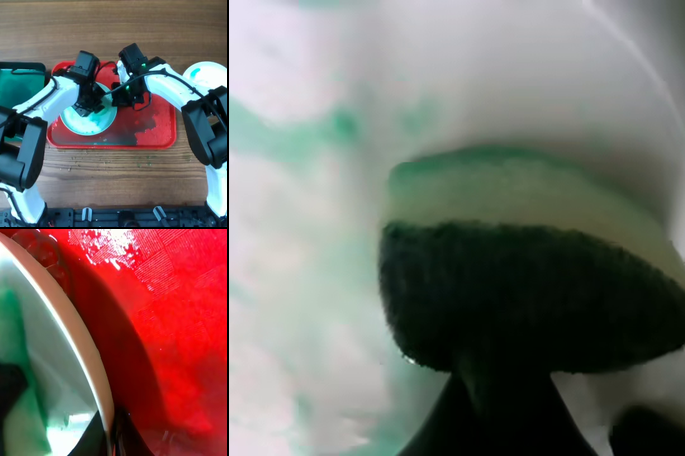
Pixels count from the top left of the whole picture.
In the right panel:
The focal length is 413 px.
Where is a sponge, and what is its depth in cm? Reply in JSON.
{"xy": [532, 274], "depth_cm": 7.3}
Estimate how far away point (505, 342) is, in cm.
7.6
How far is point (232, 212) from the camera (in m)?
0.07
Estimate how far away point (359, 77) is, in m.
0.07
